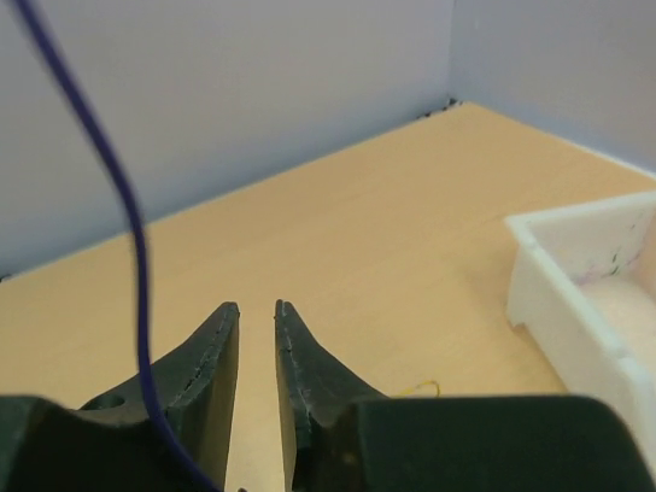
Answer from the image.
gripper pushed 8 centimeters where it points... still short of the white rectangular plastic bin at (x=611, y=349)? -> no
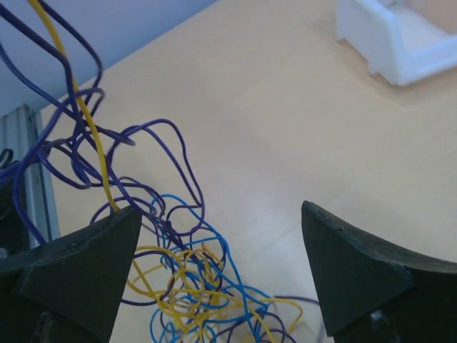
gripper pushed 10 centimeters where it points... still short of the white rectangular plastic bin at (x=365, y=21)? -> yes
